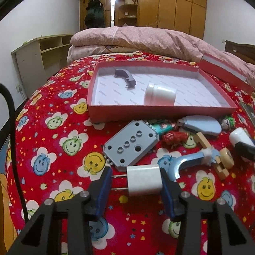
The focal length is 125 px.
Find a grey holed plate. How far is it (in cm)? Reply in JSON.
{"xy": [131, 146], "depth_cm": 14.3}
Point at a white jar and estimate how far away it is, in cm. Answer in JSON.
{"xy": [159, 94], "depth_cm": 16.2}
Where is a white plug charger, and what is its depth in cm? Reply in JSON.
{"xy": [144, 180], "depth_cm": 9.7}
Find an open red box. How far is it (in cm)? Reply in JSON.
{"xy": [158, 112], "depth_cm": 16.7}
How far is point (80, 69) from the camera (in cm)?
32.4
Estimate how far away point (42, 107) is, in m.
0.19
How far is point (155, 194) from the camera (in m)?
0.12
